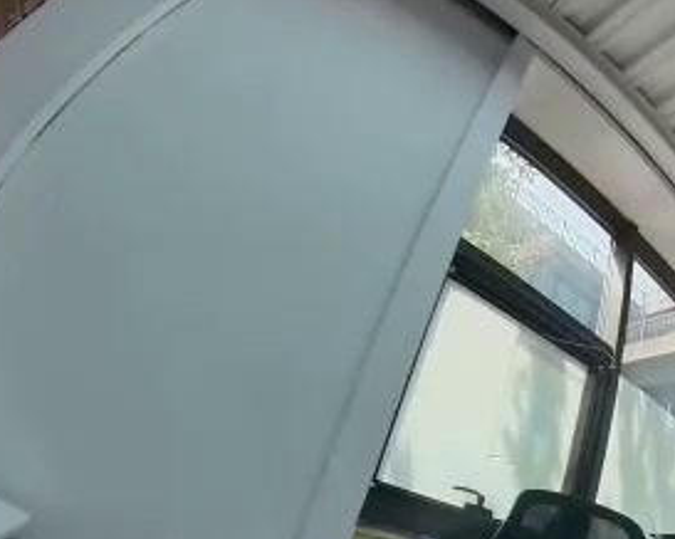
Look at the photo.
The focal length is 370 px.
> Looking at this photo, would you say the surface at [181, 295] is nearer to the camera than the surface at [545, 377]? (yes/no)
yes
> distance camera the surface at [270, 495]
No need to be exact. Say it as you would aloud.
sixty centimetres
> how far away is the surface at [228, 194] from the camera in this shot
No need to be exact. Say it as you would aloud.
eighty-four centimetres
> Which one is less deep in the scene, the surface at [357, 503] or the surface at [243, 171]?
the surface at [357, 503]
